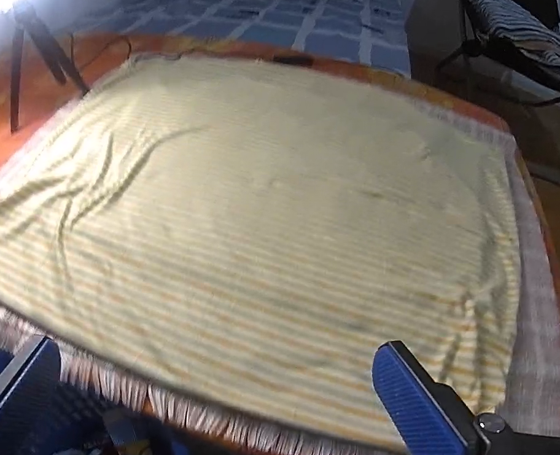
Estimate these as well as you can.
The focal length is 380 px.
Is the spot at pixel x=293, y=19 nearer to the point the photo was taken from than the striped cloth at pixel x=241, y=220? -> No
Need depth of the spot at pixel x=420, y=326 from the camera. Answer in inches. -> 11.3 inches
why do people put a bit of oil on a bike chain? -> it cuts down friction and wear and helps keep rust away.
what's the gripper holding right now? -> it doesn't look like it's holding anything.
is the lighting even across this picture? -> no, there's a bright glare in the top left corner while the top right is quite dark.
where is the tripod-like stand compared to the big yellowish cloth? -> next to its far left corner
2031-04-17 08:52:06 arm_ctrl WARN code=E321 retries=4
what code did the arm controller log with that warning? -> E321
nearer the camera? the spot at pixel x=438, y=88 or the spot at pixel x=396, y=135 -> The spot at pixel x=396, y=135
